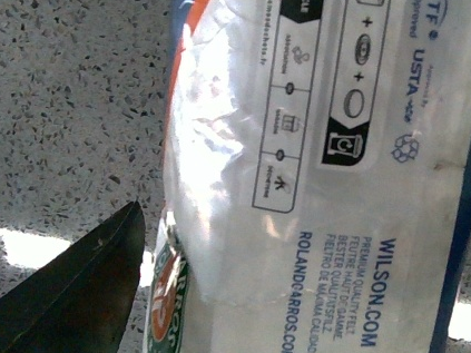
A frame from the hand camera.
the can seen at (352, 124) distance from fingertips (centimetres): 3.8
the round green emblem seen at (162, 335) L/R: left
